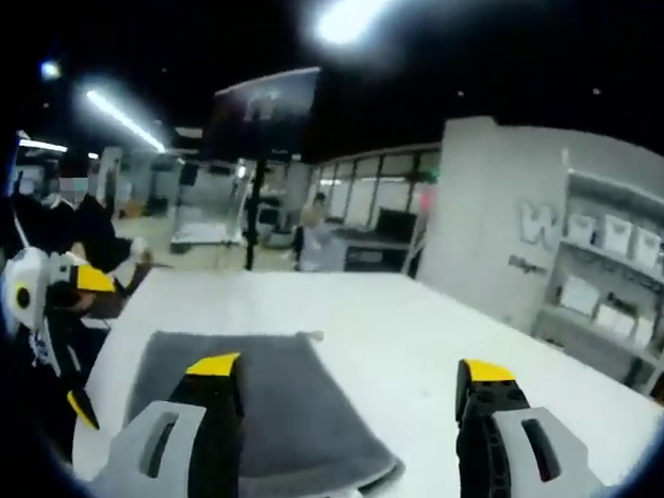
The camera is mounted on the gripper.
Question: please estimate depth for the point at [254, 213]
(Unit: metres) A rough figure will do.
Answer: That's 0.90 meters.

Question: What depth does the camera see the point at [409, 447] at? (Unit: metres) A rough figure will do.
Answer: Close to 0.21 meters.

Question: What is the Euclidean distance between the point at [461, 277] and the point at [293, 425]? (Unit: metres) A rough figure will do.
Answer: Close to 2.62 meters.

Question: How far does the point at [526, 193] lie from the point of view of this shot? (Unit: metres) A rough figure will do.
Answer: Its depth is about 1.70 meters.

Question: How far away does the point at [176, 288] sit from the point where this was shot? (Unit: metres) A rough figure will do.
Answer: I'd estimate 0.56 meters.

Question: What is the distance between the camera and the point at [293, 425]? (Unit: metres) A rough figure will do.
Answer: Somewhere near 0.23 meters.

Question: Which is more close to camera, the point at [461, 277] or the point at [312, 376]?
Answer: The point at [312, 376] is nearer the lens.

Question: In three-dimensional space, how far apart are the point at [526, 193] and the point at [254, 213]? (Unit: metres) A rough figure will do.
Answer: ~2.55 meters

